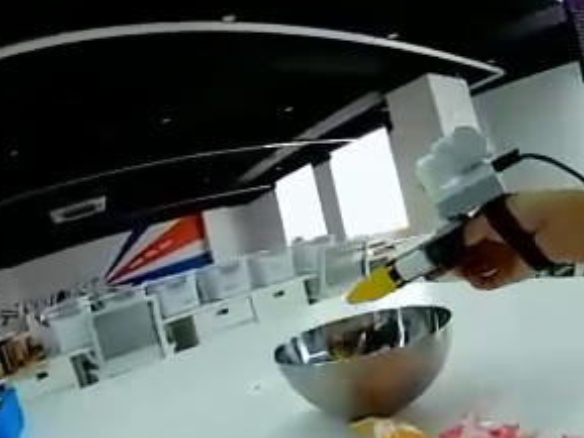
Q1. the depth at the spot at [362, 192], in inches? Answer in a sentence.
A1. Measured from the camera, the spot at [362, 192] is 218.6 in away.

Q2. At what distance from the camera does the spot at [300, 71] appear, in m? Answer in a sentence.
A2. The z-distance from the camera to the spot at [300, 71] is 4.120 m.

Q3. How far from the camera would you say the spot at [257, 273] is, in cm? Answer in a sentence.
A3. The distance from the camera to the spot at [257, 273] is 281.3 cm.

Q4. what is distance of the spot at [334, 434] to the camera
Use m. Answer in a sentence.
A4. From the viewpoint of this photo, the spot at [334, 434] is 0.397 m away.

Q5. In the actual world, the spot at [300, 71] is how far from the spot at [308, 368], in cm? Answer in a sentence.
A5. The real-world distance between the spot at [300, 71] and the spot at [308, 368] is approximately 408.9 cm.

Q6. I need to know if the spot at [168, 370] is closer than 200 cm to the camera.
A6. Yes.

